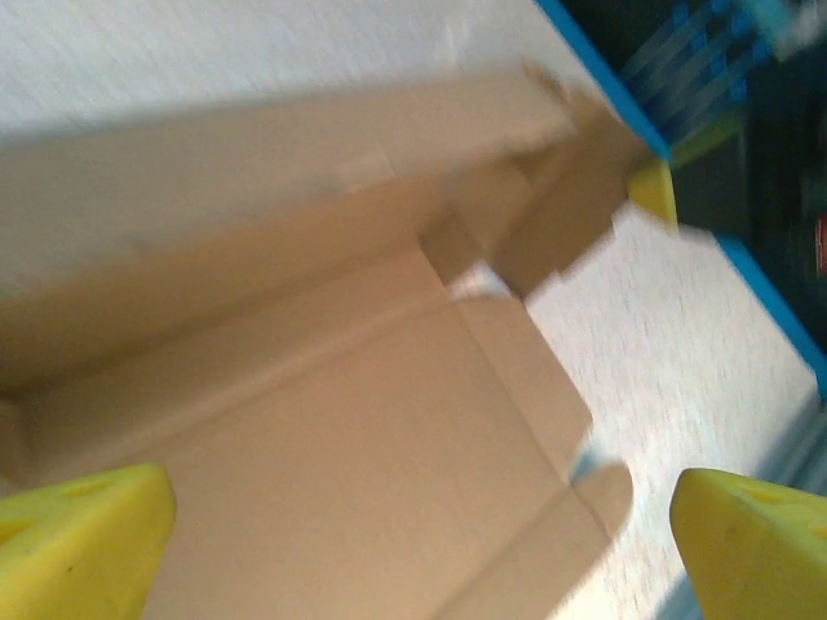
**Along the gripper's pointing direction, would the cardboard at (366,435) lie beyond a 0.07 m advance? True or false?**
true

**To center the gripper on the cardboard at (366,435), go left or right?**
left

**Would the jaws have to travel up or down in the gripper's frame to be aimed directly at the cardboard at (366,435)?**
down

